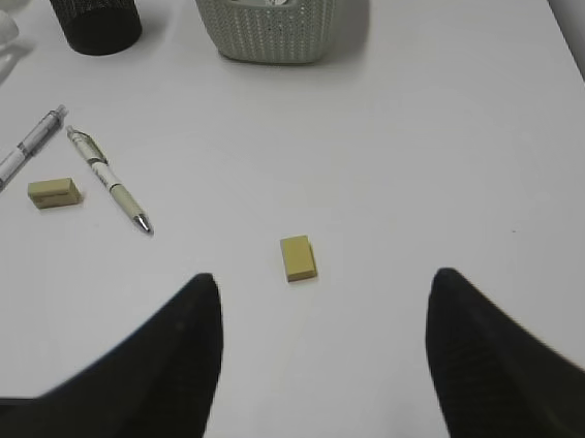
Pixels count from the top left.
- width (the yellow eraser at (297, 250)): 0.021 m
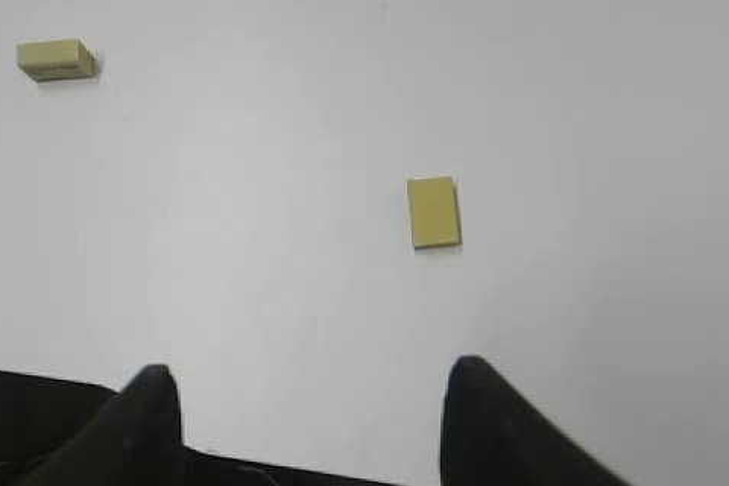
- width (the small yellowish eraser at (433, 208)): 0.022 m
